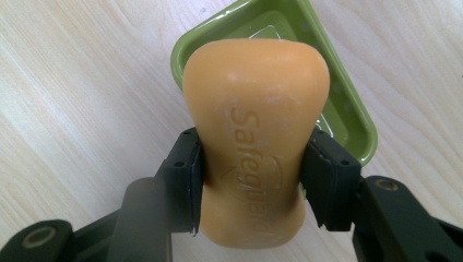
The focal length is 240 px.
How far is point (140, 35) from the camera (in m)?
0.17
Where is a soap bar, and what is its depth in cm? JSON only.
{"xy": [256, 80], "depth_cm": 7.0}
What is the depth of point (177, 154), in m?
0.08
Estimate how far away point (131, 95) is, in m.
0.18
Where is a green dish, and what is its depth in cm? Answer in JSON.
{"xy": [283, 19], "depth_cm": 16.0}
